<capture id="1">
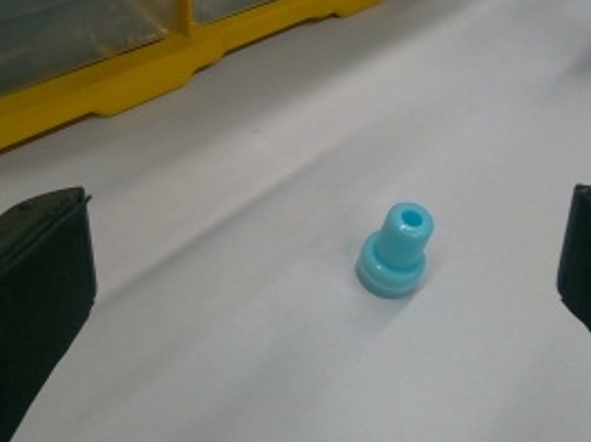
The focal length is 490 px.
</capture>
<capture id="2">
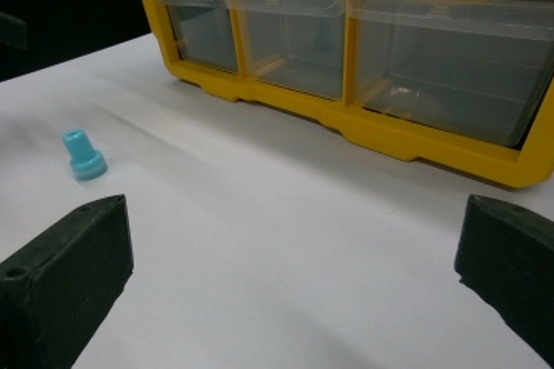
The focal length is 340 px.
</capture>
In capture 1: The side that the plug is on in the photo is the right.
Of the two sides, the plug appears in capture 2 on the left.
